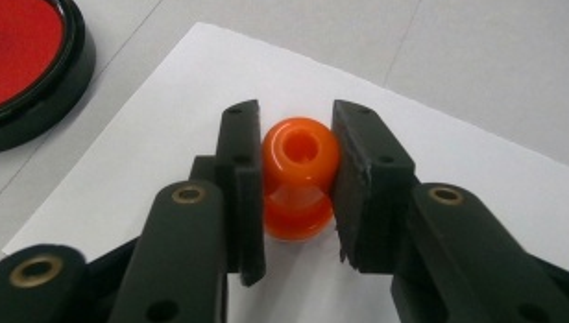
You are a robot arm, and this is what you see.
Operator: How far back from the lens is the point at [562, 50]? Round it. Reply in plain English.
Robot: The depth is 6 inches.
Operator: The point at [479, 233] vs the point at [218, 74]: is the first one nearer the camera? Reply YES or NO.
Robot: YES.
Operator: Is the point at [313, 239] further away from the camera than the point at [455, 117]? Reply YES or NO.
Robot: NO.
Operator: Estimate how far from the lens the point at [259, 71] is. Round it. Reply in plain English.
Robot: Approximately 6 inches.
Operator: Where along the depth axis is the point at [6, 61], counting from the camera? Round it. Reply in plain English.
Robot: Roughly 5 inches from the viewpoint.
